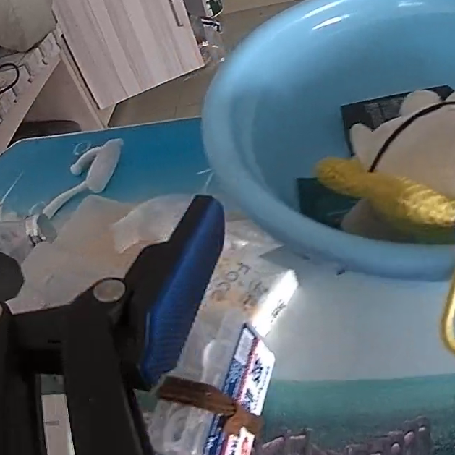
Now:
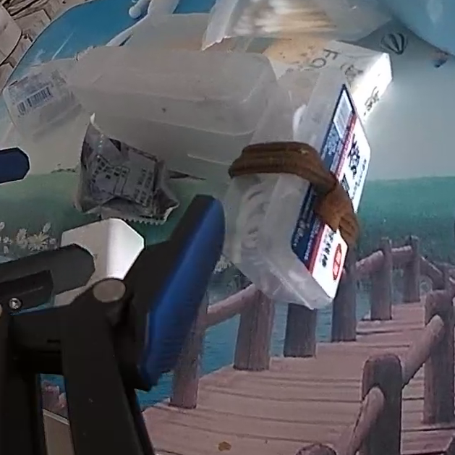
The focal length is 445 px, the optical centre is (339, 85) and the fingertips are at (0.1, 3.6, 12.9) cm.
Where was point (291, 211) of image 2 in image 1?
[201, 433]
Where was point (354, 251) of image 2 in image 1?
[260, 436]
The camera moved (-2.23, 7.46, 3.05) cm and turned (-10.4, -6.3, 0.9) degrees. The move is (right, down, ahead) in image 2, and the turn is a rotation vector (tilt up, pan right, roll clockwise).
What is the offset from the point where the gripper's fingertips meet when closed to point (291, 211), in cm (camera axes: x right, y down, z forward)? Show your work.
Same point in image 1: (201, 433)
Lens distortion: too large to triangulate
Estimated depth: about 12.6 cm
Right of the camera = (x - centre x) * depth / focal length = (291 - 339) * 12.6 / 445 = -1.4 cm
Down from the camera = (y - centre y) * depth / focal length = (211 - 85) * 12.6 / 445 = 3.6 cm
Offset = (right, down, depth) - fingertips = (-1.4, 3.6, 12.6) - (0.1, 3.6, 12.9) = (-1.5, 0.0, -0.3) cm
If I closed now, would that point be between the fingertips? yes
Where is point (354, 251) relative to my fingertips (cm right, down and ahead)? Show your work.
Same point in image 1: (260, 436)
Lens distortion: too large to triangulate
Estimated depth: about 16.9 cm
Right of the camera: about 0.6 cm
Down from the camera: about 6.6 cm
Offset = (right, down, depth) - fingertips = (0.6, 6.6, 16.9) - (0.1, 3.6, 12.9) = (0.5, 3.0, 4.0) cm
If I closed now, would that point be between the fingertips? no
